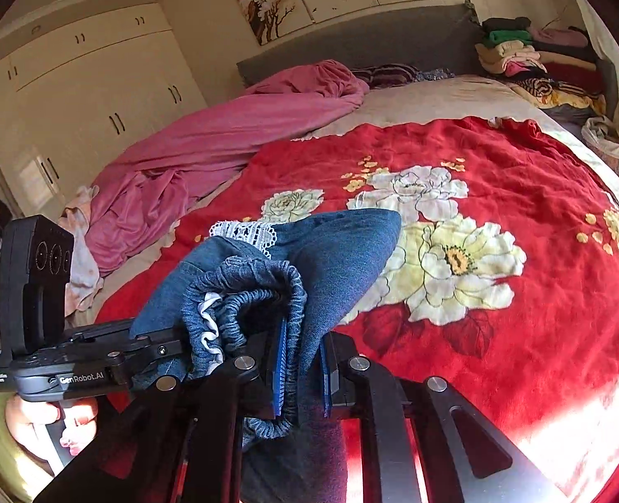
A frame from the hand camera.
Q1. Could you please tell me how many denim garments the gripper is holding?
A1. Just one

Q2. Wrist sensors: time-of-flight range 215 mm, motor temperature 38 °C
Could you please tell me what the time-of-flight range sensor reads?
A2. The time-of-flight range sensor reads 215 mm.

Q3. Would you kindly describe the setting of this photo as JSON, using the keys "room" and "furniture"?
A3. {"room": "bedroom", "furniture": ["bed", "wardrobe"]}

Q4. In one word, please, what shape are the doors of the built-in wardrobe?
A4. Rectangular

Q5. Say the depth of the gathered elastic waistband @ x=244, y=293. Tell me briefly.
A5. About 0.115 meters.

